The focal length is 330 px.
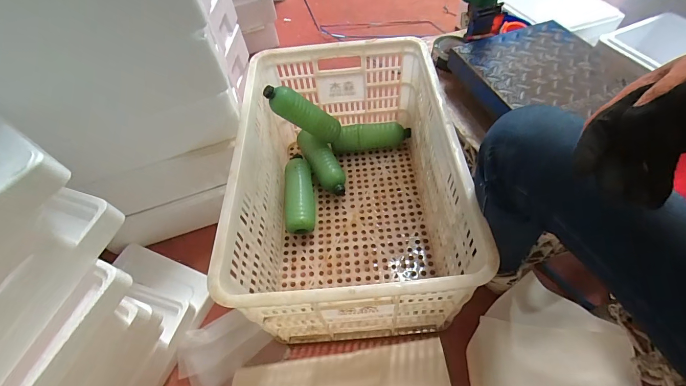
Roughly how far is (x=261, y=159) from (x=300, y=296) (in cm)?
37.1

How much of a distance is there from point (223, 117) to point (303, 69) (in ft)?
0.80

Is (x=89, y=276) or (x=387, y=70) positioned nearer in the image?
(x=89, y=276)

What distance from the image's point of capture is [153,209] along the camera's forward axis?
0.79m

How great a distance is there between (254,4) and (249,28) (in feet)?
0.35

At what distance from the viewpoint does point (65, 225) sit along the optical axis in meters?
0.50

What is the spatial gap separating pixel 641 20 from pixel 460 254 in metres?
1.07

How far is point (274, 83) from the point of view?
79.2 centimetres

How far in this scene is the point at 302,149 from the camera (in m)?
0.92

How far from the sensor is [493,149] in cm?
39.2

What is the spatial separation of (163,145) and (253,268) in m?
0.34

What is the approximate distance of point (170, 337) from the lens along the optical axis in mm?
653

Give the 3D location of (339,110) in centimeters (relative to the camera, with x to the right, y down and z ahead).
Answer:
(-1.0, -23.5, 92.6)

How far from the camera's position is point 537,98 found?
2.219 feet

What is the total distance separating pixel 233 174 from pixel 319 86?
1.273ft

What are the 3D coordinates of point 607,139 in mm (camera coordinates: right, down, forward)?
(225, -45, 271)

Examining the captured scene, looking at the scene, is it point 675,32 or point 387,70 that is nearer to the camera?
point 387,70

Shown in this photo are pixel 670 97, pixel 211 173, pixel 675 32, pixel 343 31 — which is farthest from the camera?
pixel 343 31

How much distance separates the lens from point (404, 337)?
69.1 centimetres

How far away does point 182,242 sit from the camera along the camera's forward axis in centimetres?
83.7

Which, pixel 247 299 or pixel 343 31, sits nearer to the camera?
pixel 247 299

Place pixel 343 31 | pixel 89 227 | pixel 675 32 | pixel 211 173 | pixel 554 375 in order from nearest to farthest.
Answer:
pixel 89 227
pixel 554 375
pixel 211 173
pixel 675 32
pixel 343 31

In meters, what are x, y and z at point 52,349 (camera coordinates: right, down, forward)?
(-0.362, 0.196, 0.423)
